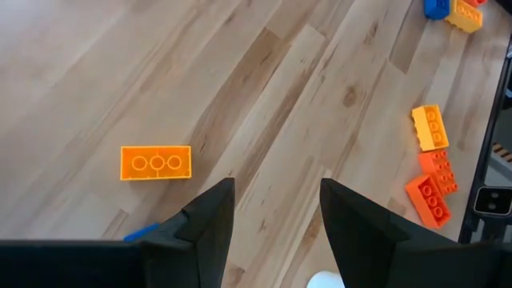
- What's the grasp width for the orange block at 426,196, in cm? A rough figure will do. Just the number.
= 4
